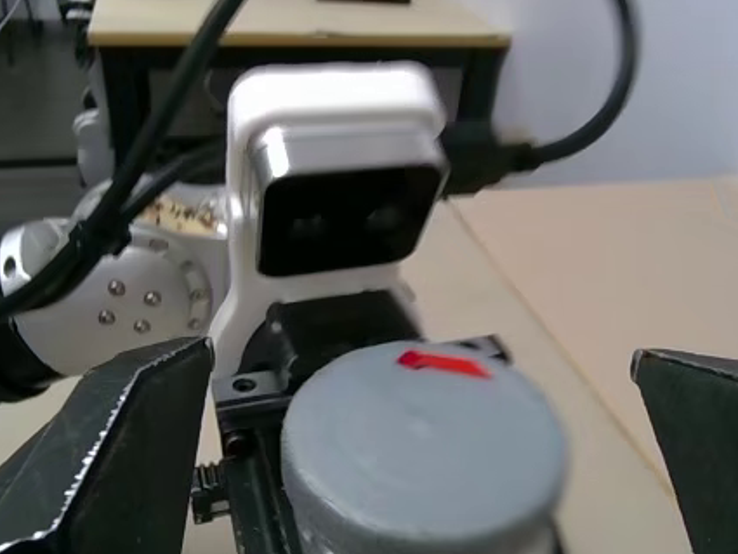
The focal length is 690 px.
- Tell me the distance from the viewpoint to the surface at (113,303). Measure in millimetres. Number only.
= 234
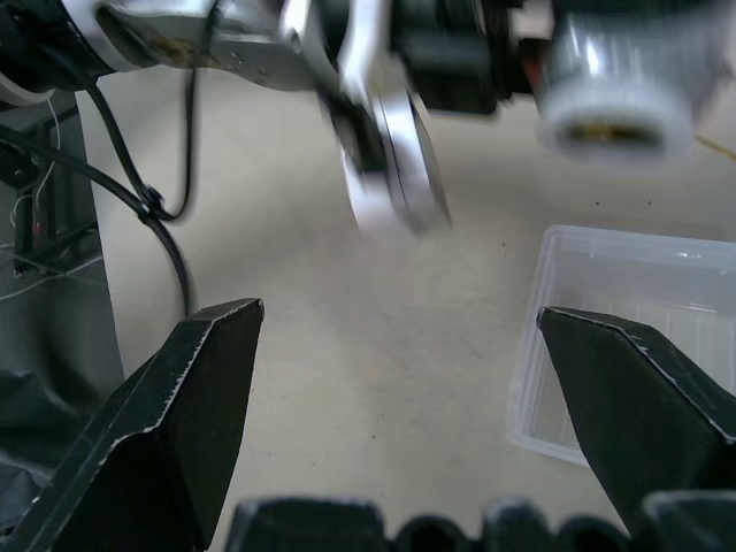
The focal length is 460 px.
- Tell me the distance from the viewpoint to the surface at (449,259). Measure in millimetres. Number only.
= 289
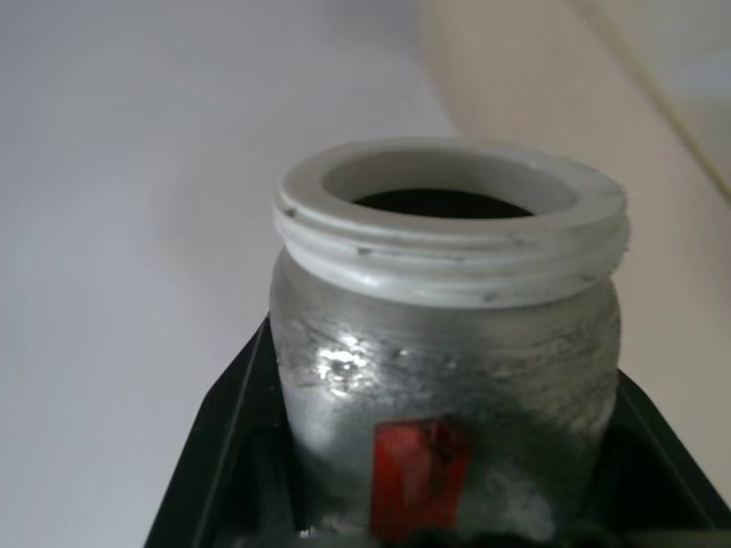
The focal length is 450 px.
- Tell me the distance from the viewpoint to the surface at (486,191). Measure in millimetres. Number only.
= 68
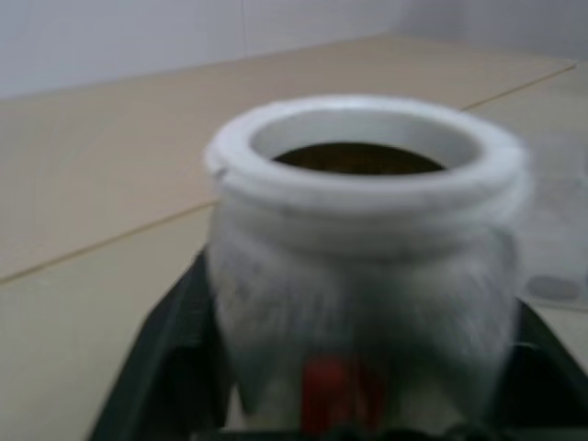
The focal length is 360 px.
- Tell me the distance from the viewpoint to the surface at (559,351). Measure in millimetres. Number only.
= 63
